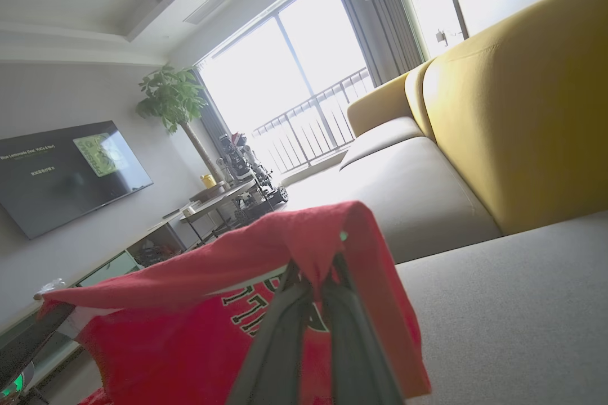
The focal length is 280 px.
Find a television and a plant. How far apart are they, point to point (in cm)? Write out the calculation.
Television: pixel (54, 174), depth ~ 215.0 cm
Plant: pixel (169, 96), depth ~ 320.1 cm
Difference across the image ~ 116.0 cm
Depth difference = 320.1 - 215.0 = 105.1 cm
Total distance = sqrt(difference across the image**2 + depth difference**2) = sqrt(116.0**2 + 105.1**2) = 156.5 cm
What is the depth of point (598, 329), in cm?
25.1
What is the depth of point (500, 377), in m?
0.26
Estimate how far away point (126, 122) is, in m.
3.00
